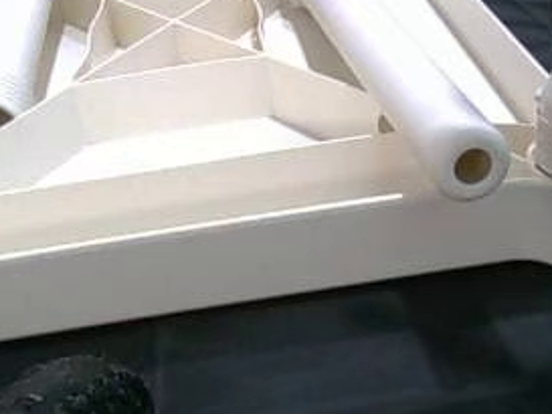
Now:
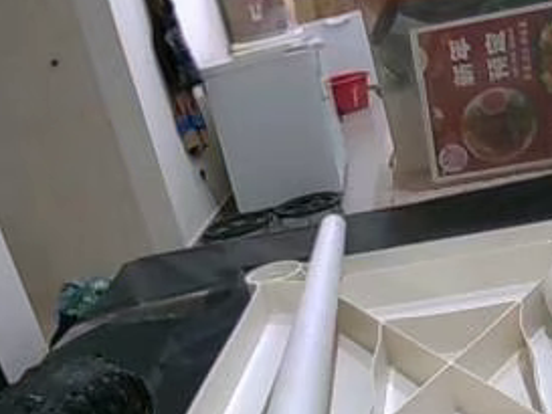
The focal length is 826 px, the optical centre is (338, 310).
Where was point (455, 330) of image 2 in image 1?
[188, 1]
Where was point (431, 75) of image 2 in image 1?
out of view
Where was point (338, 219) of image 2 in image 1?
out of view
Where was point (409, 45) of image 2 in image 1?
out of view
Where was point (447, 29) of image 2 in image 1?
out of view
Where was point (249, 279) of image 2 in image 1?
out of view
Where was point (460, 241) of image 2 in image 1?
out of view
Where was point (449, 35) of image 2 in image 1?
out of view
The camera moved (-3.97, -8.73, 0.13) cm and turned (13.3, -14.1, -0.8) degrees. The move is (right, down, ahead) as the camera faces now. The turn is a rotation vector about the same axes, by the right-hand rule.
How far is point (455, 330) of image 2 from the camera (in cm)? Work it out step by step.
In image 1: (188, 1)
Lens distortion: small
Corrected for the turn = (188, 1) rotated by (-13.3, 14.1, 0.8) degrees = (399, 208)
Disparity in y = 208 - 330 = -122 px
Pixels from centre = 208 - 310 = -102 px
Depth = (focal length * move down - pixels from centre * move ahead) / disparity = (826 * (-8.73) - (-102) * 0.13) / (-122) = (-7210.98 - (-13.26)) / (-122) = -7197.72 / (-122) = 59.0 cm
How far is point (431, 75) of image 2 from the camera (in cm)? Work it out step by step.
In image 1: out of view, so can't triangulate
Depth ≈ 101.3 cm
